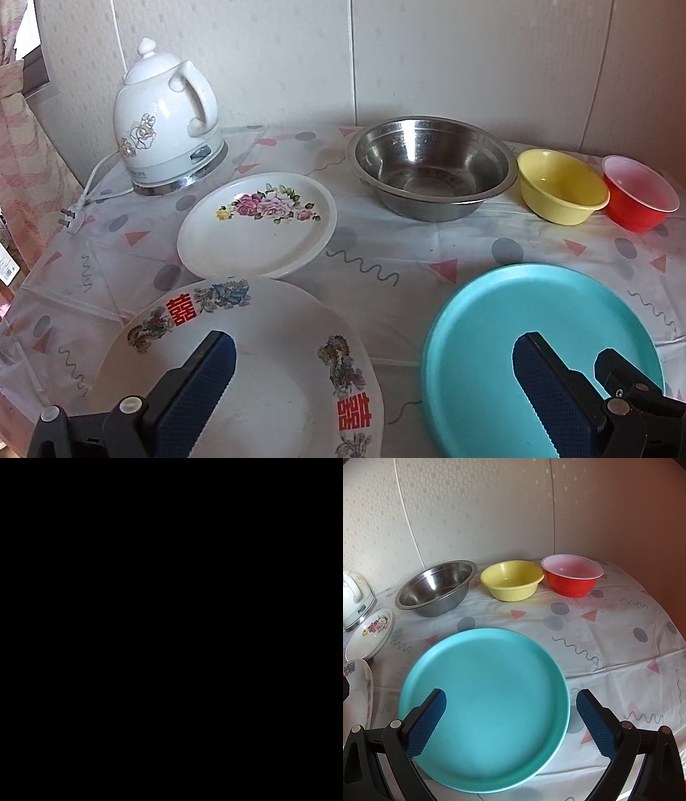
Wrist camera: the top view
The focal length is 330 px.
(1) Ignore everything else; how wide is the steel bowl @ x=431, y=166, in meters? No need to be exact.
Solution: 0.16 meters
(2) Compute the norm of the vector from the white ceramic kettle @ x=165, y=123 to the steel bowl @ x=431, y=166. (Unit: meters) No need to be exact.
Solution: 0.33 meters
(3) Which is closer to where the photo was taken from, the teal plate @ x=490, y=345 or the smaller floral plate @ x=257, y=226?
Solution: the teal plate
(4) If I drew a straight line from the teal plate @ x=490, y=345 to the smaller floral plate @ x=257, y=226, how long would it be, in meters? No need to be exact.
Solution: 0.24 meters
